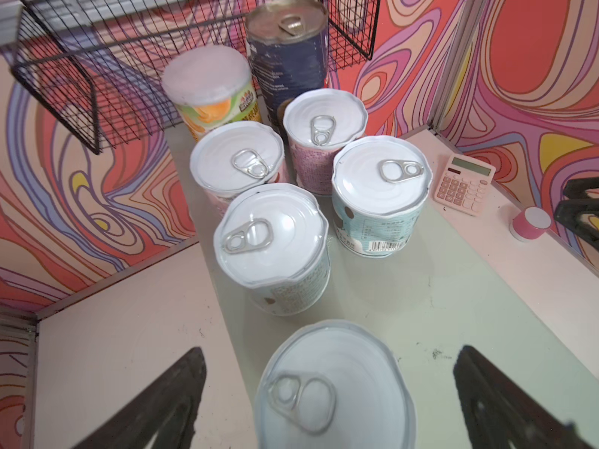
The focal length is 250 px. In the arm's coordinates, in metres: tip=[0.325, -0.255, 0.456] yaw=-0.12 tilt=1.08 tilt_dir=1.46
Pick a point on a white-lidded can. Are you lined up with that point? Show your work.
White-lidded can: at (207, 77)
Where the gripper would land if it went straight down: (328, 376)
Error right in the picture ≈ -0.101 m
Error up in the picture ≈ 0.207 m
Picture right, in the arm's axes = (cos(yaw), sin(yaw)) = (cos(-0.12), sin(-0.12)) = (0.993, -0.120)
Picture up, in the arm's axes = (-sin(yaw), cos(yaw)) = (0.120, 0.993)
Move = error right · picture right + error up · picture up = -0.101 · (0.993, -0.120) + 0.207 · (0.120, 0.993) = (-0.075, 0.218) m
New position = tip + move = (0.325, -0.255) + (-0.075, 0.218) = (0.250, -0.037) m
Length of the move = √((-0.075)² + 0.218²) = 0.231 m
Lined up (within 0.02 m)? 0.231 ≥ 0.02, so no
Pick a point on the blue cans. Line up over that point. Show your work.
Blue cans: at (274, 249)
Where the gripper would land if it went straight down: (328, 376)
Error right in the picture ≈ -0.033 m
Error up in the picture ≈ 0.067 m
Picture right, in the arm's axes = (cos(yaw), sin(yaw)) = (cos(-0.12), sin(-0.12)) = (0.993, -0.120)
Picture up, in the arm's axes = (-sin(yaw), cos(yaw)) = (0.120, 0.993)
Move = error right · picture right + error up · picture up = -0.033 · (0.993, -0.120) + 0.067 · (0.120, 0.993) = (-0.025, 0.070) m
New position = tip + move = (0.325, -0.255) + (-0.025, 0.070) = (0.300, -0.185) m
Length of the move = √((-0.025)² + 0.070²) = 0.074 m
Already lined up (within 0.02 m)? 0.074 ≥ 0.02, so no
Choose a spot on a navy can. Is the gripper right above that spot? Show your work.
Navy can: at (286, 58)
Where the gripper would land if it went straight down: (328, 376)
Error right in the picture ≈ -0.032 m
Error up in the picture ≈ 0.217 m
Picture right, in the arm's axes = (cos(yaw), sin(yaw)) = (cos(-0.12), sin(-0.12)) = (0.993, -0.120)
Picture up, in the arm's axes = (-sin(yaw), cos(yaw)) = (0.120, 0.993)
Move = error right · picture right + error up · picture up = -0.032 · (0.993, -0.120) + 0.217 · (0.120, 0.993) = (-0.006, 0.219) m
New position = tip + move = (0.325, -0.255) + (-0.006, 0.219) = (0.319, -0.036) m
Length of the move = √((-0.006)² + 0.219²) = 0.219 m
Lined up (within 0.02 m)? 0.219 ≥ 0.02, so no
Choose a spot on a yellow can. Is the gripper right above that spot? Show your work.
Yellow can: at (225, 112)
Where the gripper would land if it went straight down: (328, 376)
Error right in the picture ≈ -0.088 m
Error up in the picture ≈ 0.190 m
Picture right, in the arm's axes = (cos(yaw), sin(yaw)) = (cos(-0.12), sin(-0.12)) = (0.993, -0.120)
Picture up, in the arm's axes = (-sin(yaw), cos(yaw)) = (0.120, 0.993)
Move = error right · picture right + error up · picture up = -0.088 · (0.993, -0.120) + 0.190 · (0.120, 0.993) = (-0.065, 0.199) m
New position = tip + move = (0.325, -0.255) + (-0.065, 0.199) = (0.260, -0.056) m
Length of the move = √((-0.065)² + 0.199²) = 0.209 m
Lined up (within 0.02 m)? 0.209 ≥ 0.02, so no
